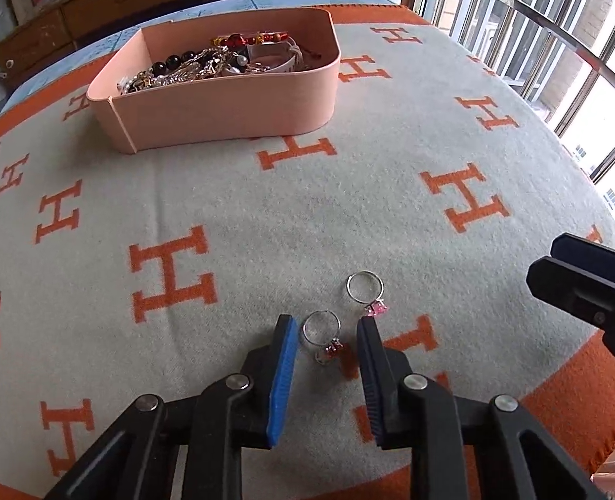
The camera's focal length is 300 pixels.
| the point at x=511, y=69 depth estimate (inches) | 43 |
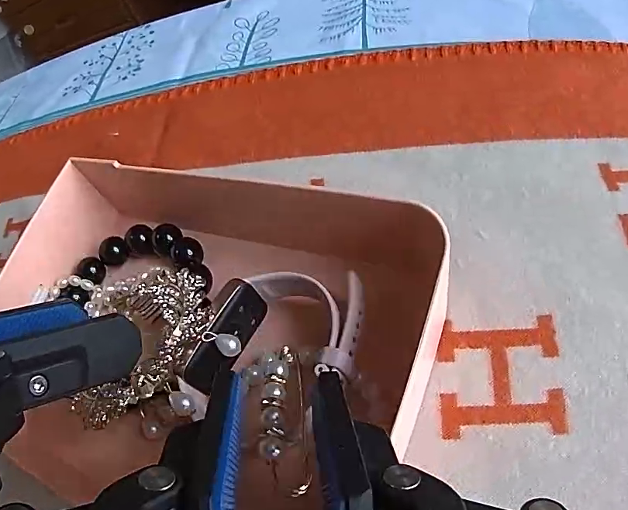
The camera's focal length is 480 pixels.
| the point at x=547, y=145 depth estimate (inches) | 8 |
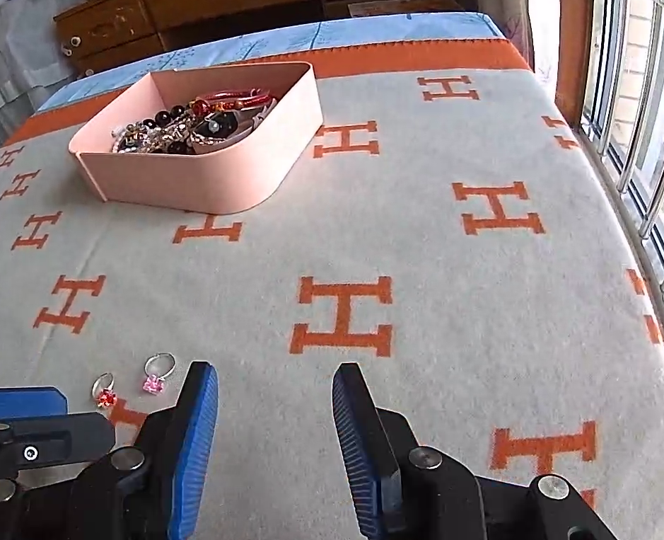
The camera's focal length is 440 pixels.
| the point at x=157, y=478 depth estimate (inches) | 3 |
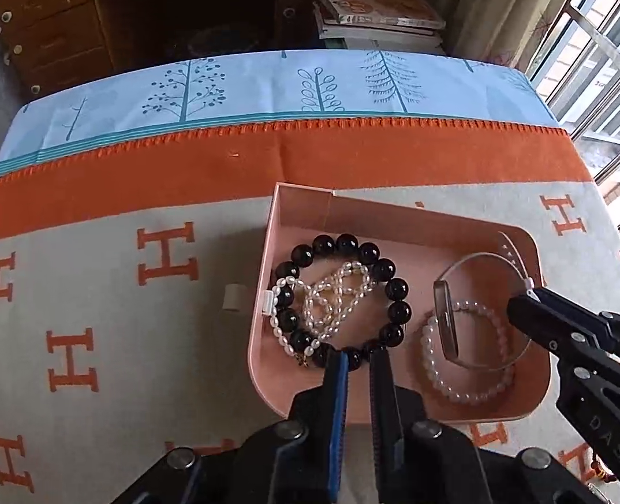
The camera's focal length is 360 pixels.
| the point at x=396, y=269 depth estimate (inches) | 9 |
